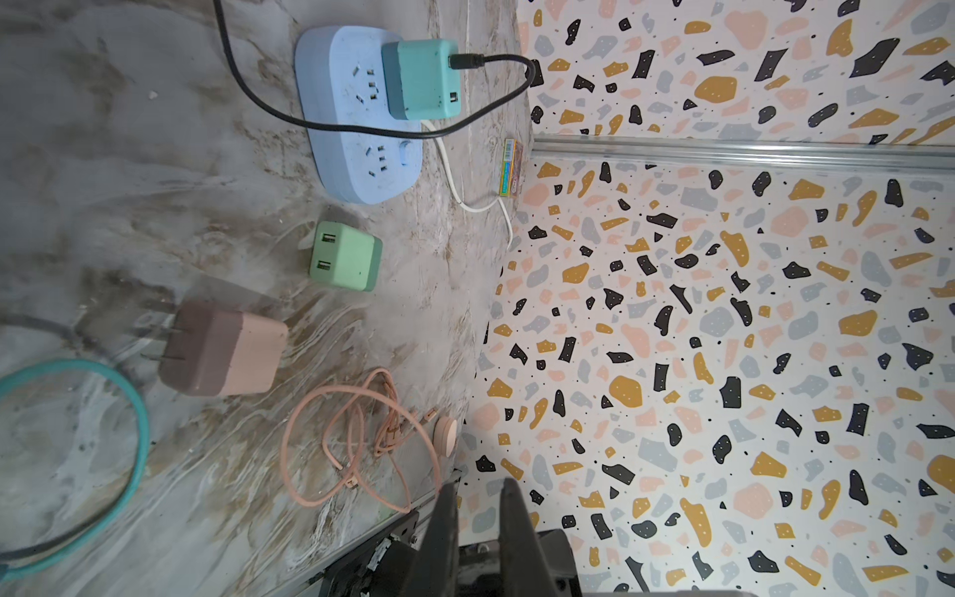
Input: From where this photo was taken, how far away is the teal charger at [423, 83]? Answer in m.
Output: 0.22
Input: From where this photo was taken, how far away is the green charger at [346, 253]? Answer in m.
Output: 0.23
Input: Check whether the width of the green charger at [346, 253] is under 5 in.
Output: yep
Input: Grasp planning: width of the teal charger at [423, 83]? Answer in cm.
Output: 5
